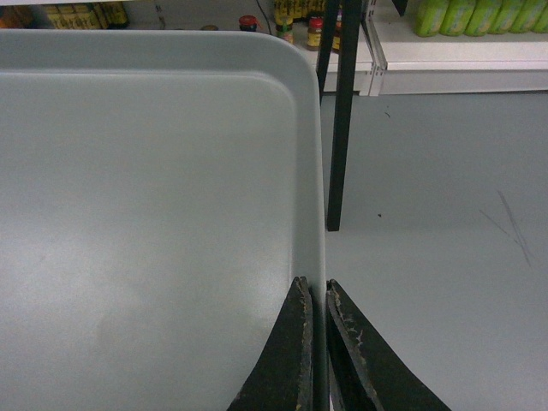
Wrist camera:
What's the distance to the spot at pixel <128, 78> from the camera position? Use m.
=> 0.156 m.
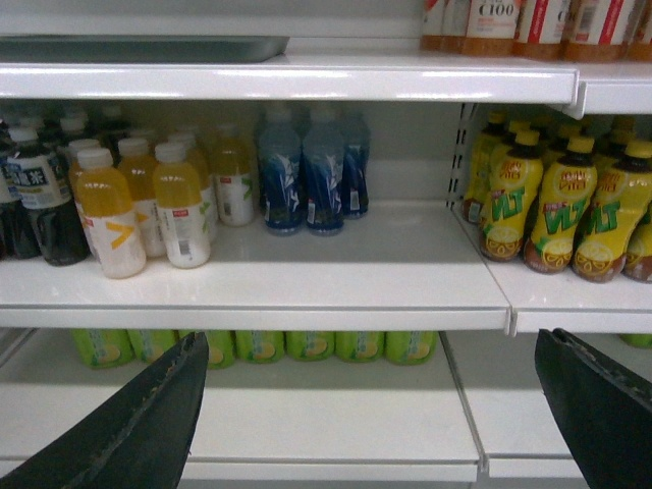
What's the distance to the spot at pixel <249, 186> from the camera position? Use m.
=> 0.754 m.
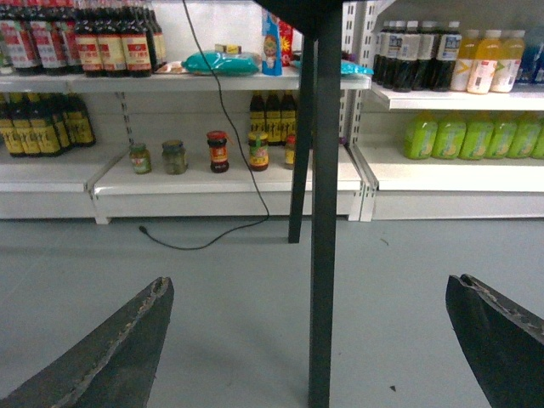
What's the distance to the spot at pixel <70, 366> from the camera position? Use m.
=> 0.065 m.
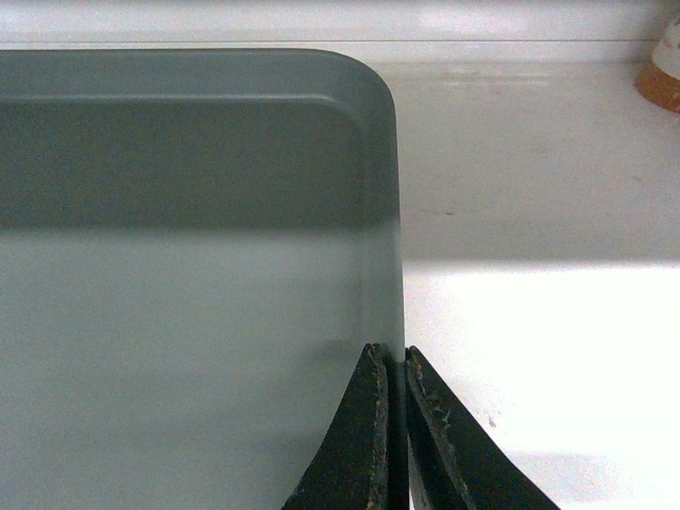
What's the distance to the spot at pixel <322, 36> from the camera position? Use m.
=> 0.364 m.
